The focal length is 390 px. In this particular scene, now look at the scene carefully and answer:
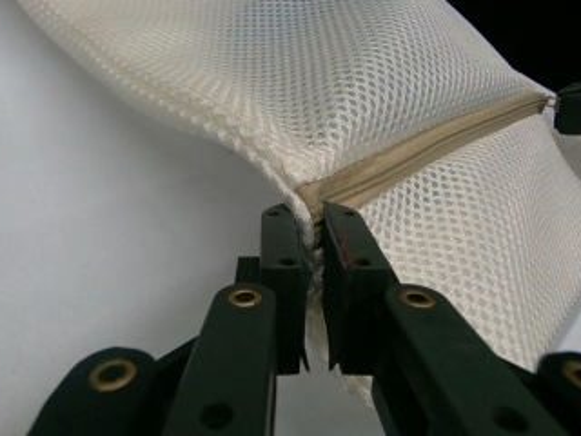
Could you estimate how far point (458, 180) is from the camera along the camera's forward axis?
0.542ft

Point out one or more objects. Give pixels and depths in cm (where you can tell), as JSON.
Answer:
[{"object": "mesh", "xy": [338, 73]}, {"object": "zipper", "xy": [429, 151], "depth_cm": 16.5}]

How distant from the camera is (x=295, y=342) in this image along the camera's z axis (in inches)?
3.12

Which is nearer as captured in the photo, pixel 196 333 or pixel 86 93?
pixel 196 333

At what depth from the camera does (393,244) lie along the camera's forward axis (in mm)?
127

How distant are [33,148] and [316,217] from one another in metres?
0.133

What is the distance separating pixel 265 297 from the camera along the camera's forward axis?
0.236ft

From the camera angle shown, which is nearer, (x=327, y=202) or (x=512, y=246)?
(x=327, y=202)

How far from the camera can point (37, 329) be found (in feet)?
0.386

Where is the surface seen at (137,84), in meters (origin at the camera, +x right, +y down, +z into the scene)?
(-0.056, -0.049, 0.140)

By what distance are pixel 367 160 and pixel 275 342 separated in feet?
0.289

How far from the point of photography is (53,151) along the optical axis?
16.3 cm

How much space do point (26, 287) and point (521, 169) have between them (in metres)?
0.216

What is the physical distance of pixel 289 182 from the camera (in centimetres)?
10.6

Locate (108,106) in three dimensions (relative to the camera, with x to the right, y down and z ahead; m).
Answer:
(-0.092, -0.056, 0.191)

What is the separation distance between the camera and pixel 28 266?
0.424 feet

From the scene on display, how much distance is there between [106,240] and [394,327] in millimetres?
116
